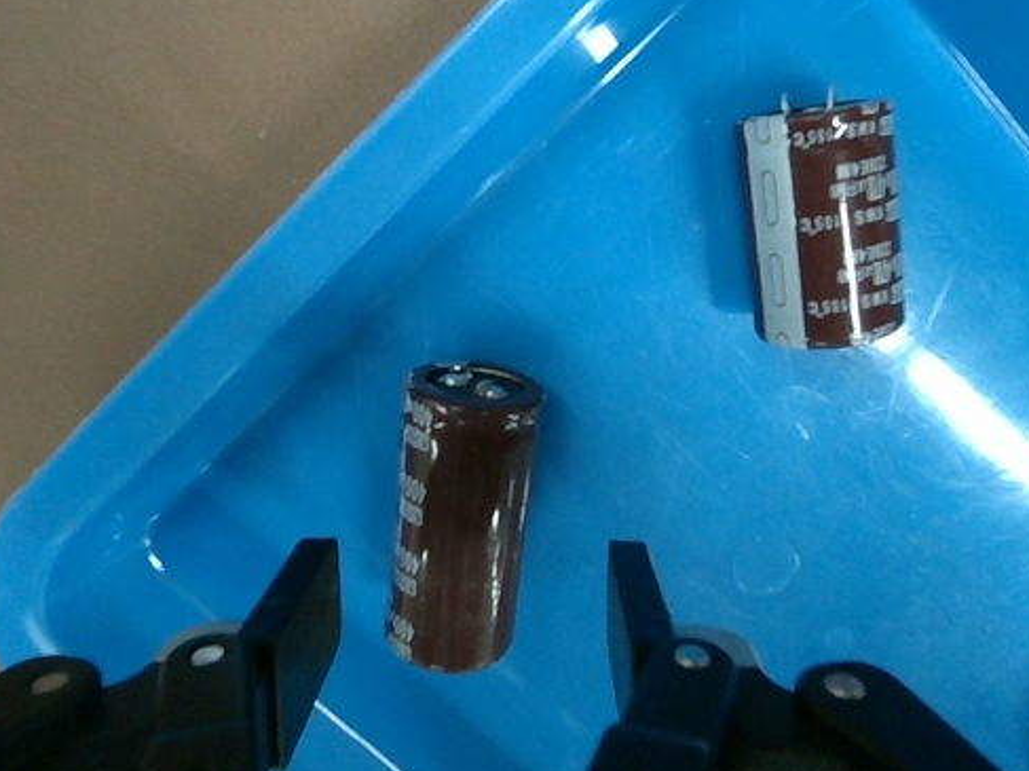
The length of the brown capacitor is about 6.7 centimeters.
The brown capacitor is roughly 2.7 centimeters across.
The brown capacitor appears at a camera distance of 16.8 centimeters.
